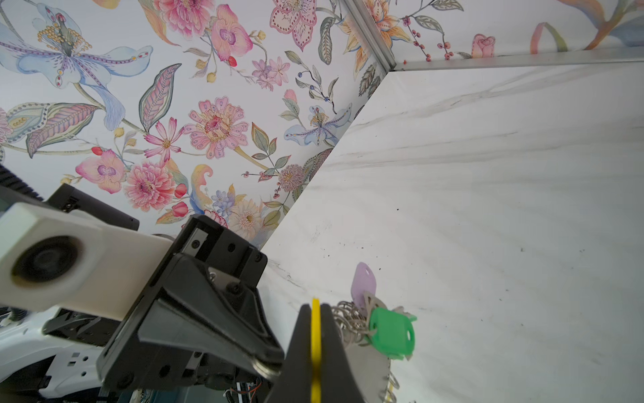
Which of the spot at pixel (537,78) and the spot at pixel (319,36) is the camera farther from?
The spot at pixel (319,36)
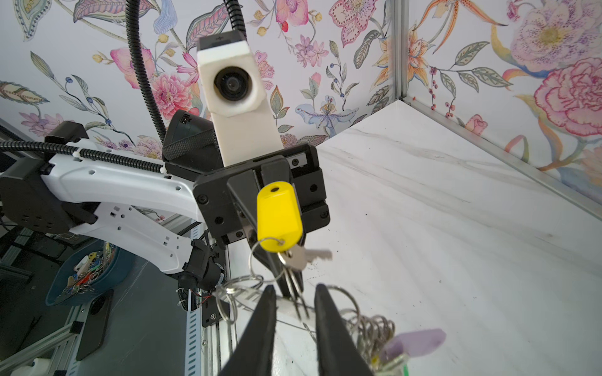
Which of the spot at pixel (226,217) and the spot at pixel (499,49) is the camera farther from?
The spot at pixel (499,49)
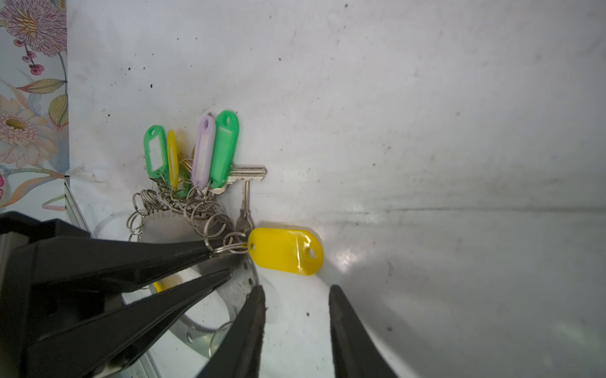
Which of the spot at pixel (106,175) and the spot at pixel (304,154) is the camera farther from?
The spot at pixel (106,175)
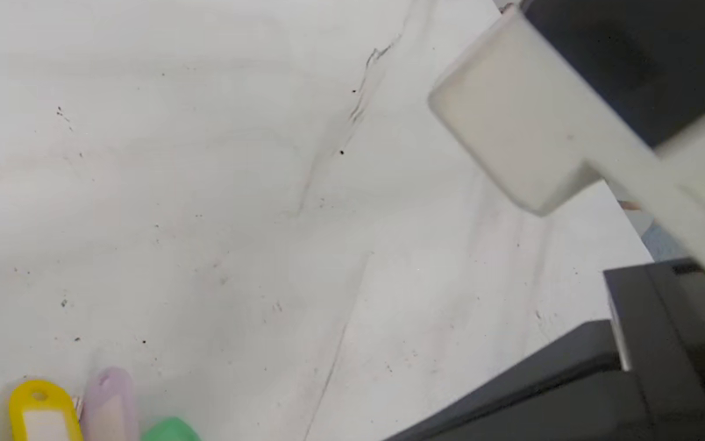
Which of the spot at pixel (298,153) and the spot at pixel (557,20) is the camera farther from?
The spot at pixel (298,153)
